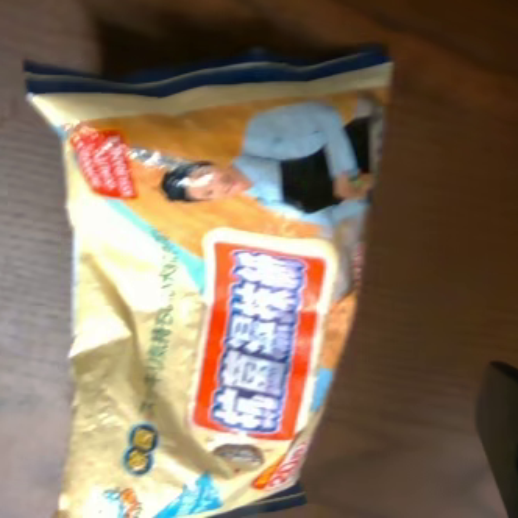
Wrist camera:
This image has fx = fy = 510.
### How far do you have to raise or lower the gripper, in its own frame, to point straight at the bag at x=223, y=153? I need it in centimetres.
Move the gripper 3 centimetres up.

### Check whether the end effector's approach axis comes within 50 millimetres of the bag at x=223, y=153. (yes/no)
yes

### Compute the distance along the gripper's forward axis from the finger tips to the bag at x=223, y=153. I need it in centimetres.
Still 9 centimetres.

